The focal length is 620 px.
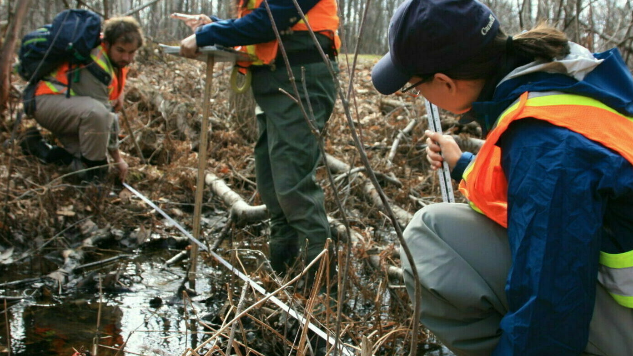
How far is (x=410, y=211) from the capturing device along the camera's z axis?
15.8ft

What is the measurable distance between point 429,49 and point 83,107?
401 cm

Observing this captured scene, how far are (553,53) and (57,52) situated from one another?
4295 millimetres

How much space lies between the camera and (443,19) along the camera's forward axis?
1.73m

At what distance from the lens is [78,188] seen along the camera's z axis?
464cm

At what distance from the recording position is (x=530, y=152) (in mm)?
1529

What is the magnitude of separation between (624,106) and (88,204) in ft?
12.8

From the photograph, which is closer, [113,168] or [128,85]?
[113,168]

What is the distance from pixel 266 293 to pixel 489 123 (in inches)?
54.6

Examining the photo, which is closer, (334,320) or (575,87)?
(575,87)

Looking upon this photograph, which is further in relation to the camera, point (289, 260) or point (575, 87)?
point (289, 260)

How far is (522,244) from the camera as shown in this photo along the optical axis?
1.53 meters

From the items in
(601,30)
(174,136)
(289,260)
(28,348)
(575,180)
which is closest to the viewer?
(575,180)

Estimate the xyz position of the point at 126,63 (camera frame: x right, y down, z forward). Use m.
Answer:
(-1.65, -1.00, 5.37)

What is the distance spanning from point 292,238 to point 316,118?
724 mm

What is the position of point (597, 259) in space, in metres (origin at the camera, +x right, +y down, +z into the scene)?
(0.69, 0.20, 1.50)

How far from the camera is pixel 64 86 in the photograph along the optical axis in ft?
16.8

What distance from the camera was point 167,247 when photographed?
14.8 ft

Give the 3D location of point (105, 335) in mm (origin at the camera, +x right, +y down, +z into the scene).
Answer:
(-1022, 766, 2996)

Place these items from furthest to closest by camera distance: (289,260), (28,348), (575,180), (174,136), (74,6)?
1. (74,6)
2. (174,136)
3. (289,260)
4. (28,348)
5. (575,180)

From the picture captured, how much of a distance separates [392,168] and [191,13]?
15765 millimetres

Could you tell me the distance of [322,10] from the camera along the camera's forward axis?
3109mm

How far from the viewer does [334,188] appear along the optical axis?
1.23 meters
